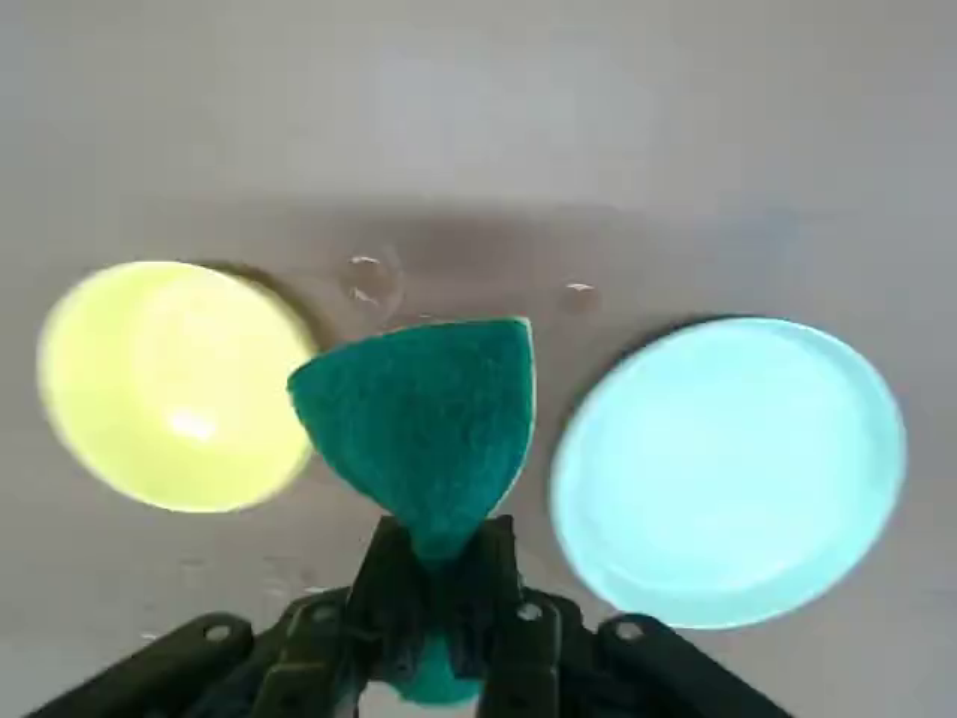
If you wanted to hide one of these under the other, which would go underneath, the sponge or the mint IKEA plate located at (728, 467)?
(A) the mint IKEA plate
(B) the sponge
B
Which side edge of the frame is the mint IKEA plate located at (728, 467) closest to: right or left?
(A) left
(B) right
B
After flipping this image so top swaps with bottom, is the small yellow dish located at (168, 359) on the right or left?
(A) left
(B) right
A
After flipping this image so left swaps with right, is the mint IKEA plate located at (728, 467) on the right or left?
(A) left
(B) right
A
